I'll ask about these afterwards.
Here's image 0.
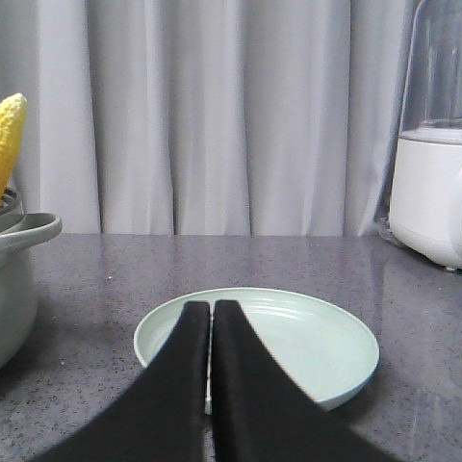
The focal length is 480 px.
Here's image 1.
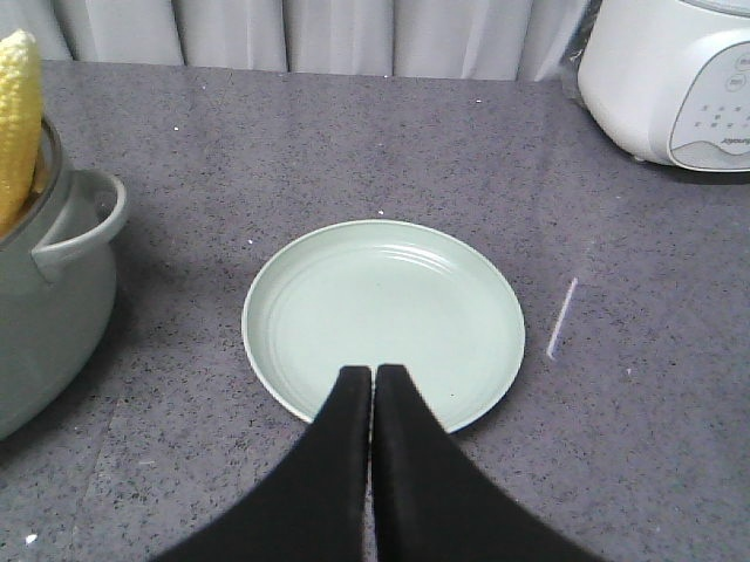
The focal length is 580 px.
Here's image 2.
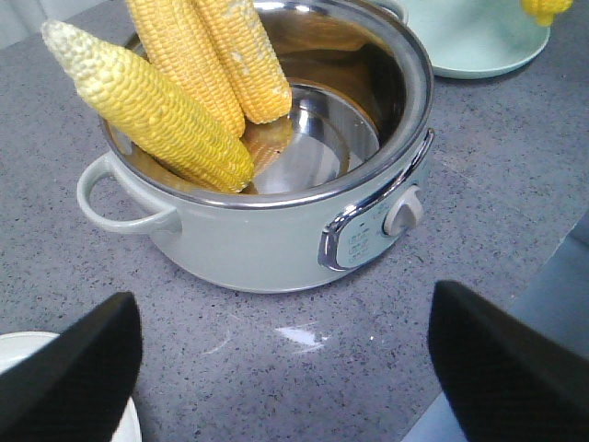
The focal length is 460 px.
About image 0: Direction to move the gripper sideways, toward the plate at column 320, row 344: right.
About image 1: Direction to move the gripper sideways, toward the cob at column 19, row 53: left.
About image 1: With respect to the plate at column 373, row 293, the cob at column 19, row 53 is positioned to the left in the frame.
